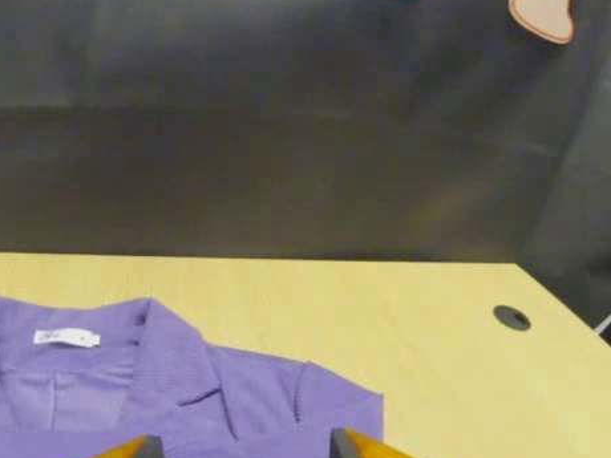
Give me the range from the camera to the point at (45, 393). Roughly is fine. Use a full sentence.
Judging by eye, the point at (45, 393) is 10 in from the camera.
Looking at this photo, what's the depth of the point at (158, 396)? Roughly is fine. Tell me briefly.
The depth of the point at (158, 396) is 11 in.
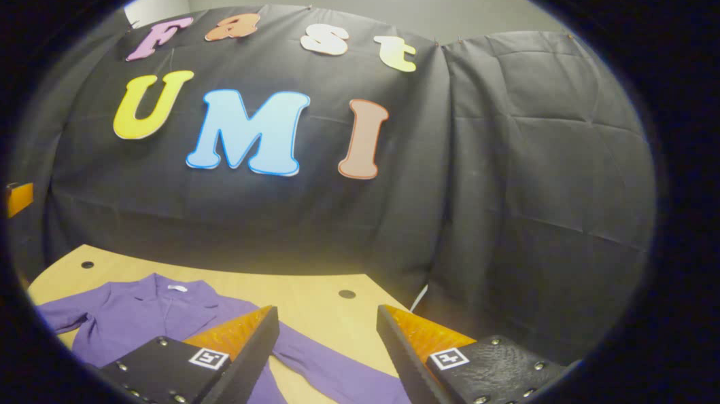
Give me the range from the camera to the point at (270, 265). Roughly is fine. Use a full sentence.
Judging by eye, the point at (270, 265) is 21 in from the camera.
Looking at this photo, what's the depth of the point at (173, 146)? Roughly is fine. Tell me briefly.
The depth of the point at (173, 146) is 14 in.
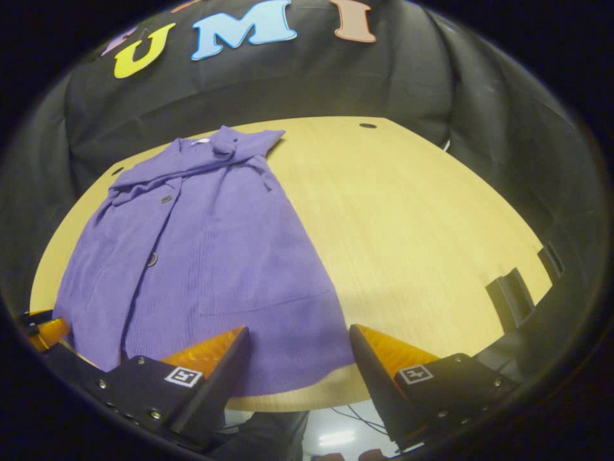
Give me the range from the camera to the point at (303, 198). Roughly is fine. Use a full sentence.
Judging by eye, the point at (303, 198) is 11 in from the camera.
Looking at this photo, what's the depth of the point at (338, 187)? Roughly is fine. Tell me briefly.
The depth of the point at (338, 187) is 11 in.
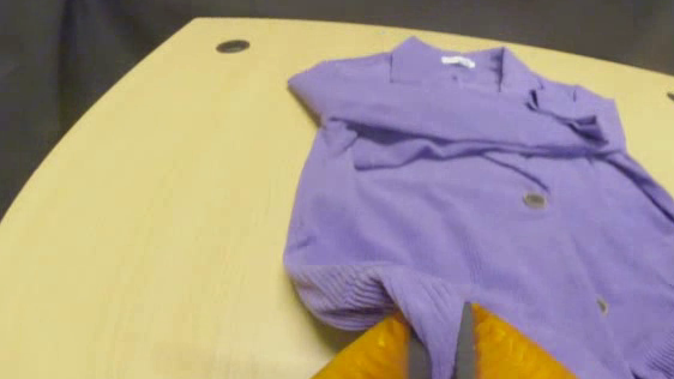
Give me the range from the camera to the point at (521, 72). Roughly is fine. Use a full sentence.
Judging by eye, the point at (521, 72) is 20 in from the camera.
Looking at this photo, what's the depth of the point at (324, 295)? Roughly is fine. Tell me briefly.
The depth of the point at (324, 295) is 8 in.
